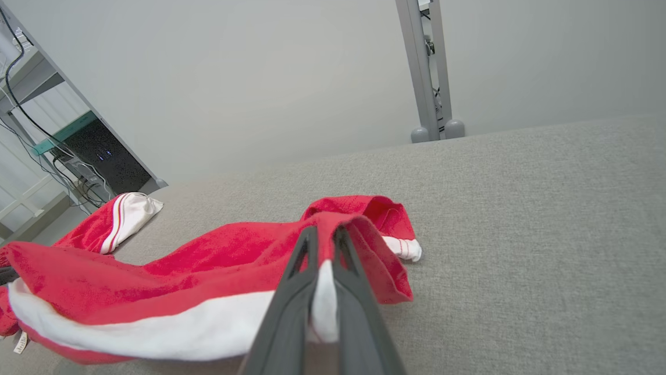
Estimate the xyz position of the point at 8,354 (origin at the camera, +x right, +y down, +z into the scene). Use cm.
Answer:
(-45.5, 23.5, 35.8)

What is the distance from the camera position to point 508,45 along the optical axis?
1.642ft

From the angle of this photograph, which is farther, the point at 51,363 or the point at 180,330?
the point at 51,363

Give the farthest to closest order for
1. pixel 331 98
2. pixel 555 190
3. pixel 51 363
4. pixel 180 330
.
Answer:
pixel 331 98 > pixel 51 363 > pixel 555 190 > pixel 180 330

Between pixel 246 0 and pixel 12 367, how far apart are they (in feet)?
2.272

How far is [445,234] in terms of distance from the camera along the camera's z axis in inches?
9.86

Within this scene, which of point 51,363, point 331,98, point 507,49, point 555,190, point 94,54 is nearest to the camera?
point 555,190

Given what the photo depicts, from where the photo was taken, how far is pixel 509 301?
19.2 centimetres

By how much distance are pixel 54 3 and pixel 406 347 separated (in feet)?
3.427

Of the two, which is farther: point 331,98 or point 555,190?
point 331,98

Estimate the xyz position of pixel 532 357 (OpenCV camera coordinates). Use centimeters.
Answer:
(11.3, 9.6, 16.5)

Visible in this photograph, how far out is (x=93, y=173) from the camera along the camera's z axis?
4.542 feet

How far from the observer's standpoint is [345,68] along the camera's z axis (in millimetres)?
599

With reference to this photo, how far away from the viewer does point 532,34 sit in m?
0.480

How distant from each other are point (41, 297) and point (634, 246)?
0.386 meters

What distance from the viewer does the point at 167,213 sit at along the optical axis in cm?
48.4

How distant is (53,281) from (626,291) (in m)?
0.357

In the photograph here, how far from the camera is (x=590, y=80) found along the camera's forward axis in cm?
50.2

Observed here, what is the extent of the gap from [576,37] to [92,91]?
3.897 feet

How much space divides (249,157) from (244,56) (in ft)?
0.986

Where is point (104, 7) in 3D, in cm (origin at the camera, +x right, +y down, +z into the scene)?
(-54.1, -42.6, 63.0)

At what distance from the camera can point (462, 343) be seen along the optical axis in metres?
0.181

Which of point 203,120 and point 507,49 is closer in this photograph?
point 507,49
